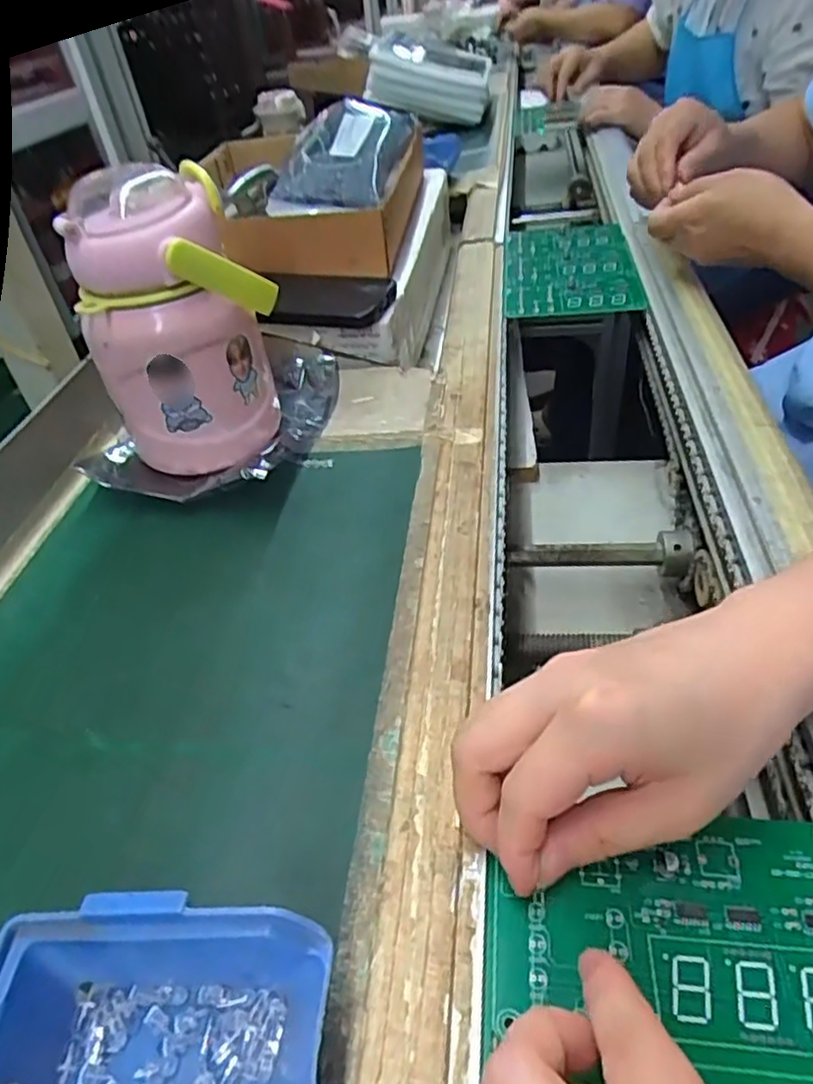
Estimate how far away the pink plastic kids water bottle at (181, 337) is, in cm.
41.8
